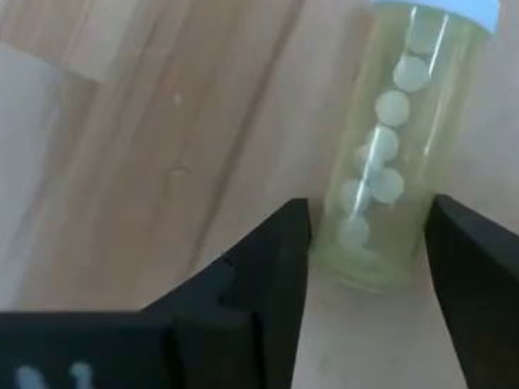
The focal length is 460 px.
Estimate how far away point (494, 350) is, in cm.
7.1
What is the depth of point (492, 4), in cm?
9.9
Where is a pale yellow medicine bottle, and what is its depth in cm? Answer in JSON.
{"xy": [409, 122], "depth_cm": 9.7}
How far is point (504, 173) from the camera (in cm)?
10.8
